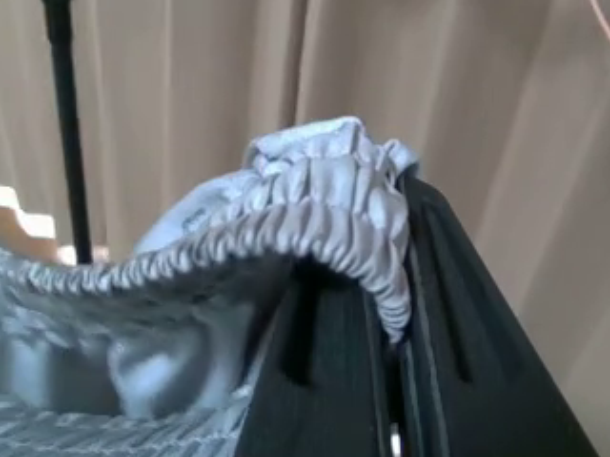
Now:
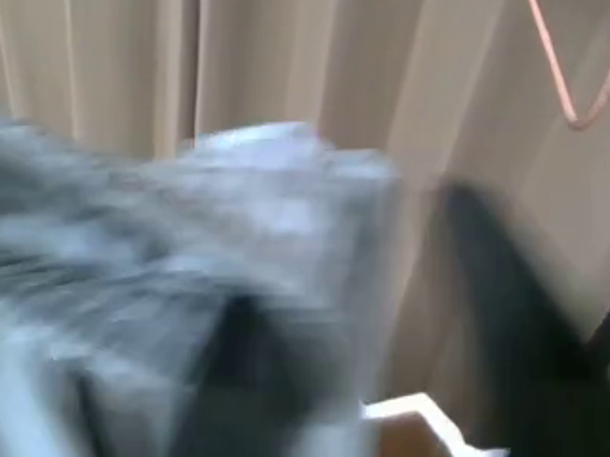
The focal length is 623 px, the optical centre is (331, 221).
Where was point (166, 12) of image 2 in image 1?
[261, 108]
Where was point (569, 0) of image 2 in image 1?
out of view
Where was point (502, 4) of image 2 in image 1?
[602, 114]
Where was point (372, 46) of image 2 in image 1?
[467, 150]
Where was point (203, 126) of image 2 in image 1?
hidden
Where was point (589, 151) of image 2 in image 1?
out of view
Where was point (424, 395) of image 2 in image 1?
out of view
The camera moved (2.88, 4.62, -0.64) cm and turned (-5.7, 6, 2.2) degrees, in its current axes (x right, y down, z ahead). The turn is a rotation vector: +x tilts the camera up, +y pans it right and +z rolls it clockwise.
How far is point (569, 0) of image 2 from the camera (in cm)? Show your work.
Match in image 1: out of view, so can't triangulate
Estimated depth: about 61.4 cm
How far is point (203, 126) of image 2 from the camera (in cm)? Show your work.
Match in image 1: hidden, so can't triangulate
Estimated depth: about 87.1 cm
